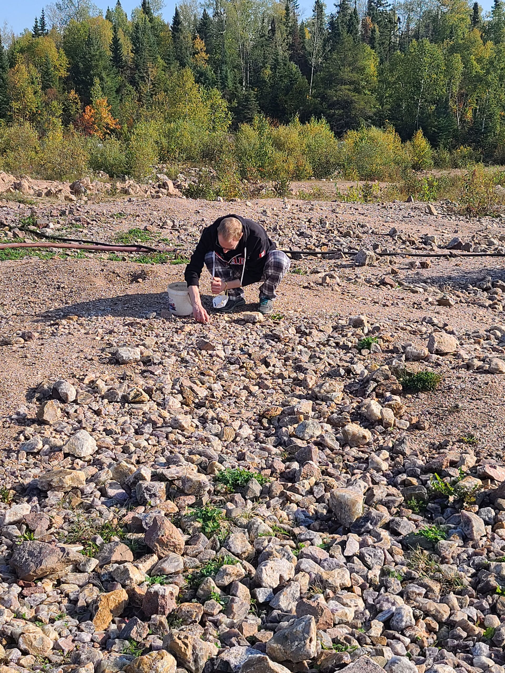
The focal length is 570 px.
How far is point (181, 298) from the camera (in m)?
4.78
